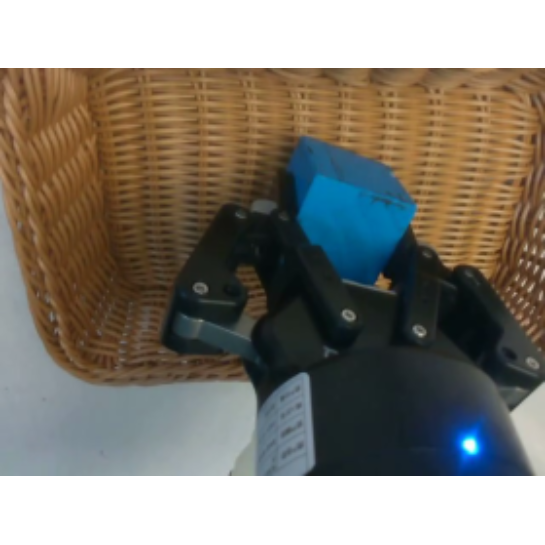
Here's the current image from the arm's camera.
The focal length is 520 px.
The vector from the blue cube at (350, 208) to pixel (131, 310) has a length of 6.5 inches.
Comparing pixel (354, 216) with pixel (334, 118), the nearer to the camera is pixel (354, 216).
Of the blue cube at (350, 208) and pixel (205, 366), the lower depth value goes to the blue cube at (350, 208).
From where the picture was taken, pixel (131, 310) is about 12.1 inches away.
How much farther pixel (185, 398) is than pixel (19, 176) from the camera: 6.8 inches.
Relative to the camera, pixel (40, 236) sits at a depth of 9.2 inches.
